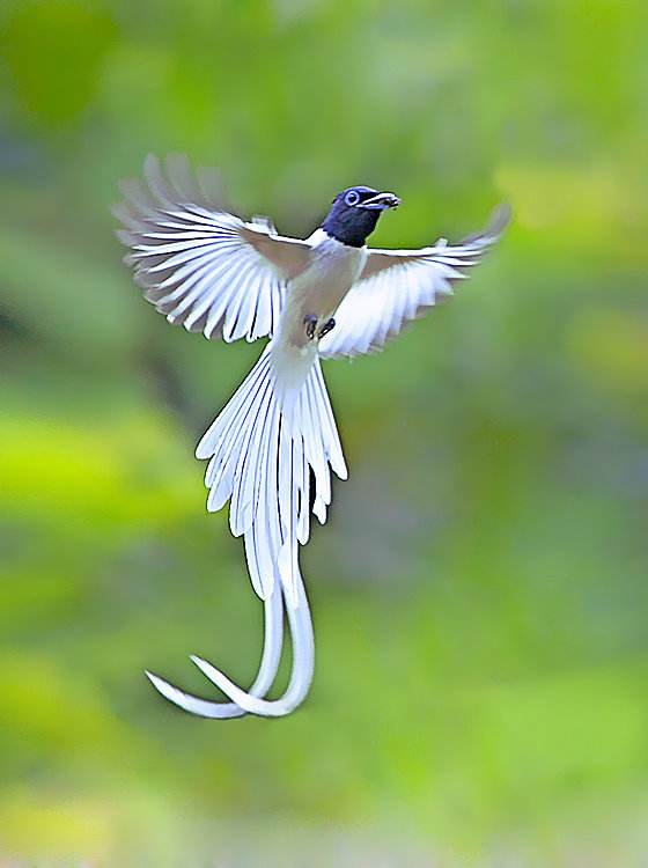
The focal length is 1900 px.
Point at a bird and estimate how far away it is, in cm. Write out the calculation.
Position in the image: (285, 376)
Edge pixels: (266, 714), (275, 228)
Apparent size = √((275 - 266)² + (714 - 228)²) = 486 px
Real size ≈ 31.0 cm
Depth = focal length × real size / apparent size = 1900 × 31.0 / 486 = 121.2 cm
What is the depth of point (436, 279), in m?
1.25
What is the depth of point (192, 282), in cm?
117.4
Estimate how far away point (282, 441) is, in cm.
121.8
